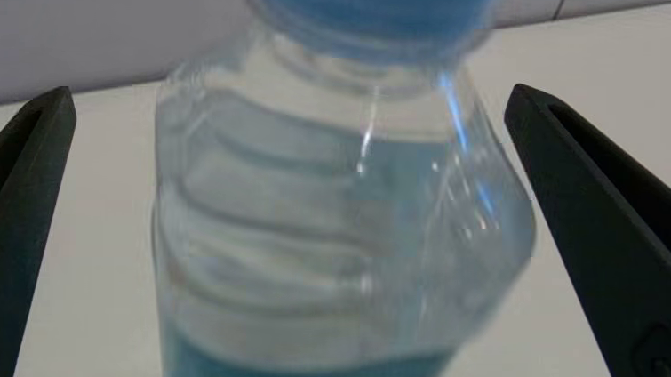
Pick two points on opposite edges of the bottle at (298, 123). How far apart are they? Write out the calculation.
Physical size ≈ 18.2 cm
Opposite edges: (155, 122), (489, 125)
Apparent size = √((489 - 155)² + (125 - 122)²) = 334 px
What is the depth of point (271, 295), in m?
0.214
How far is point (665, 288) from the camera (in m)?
0.075
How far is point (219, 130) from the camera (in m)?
0.295
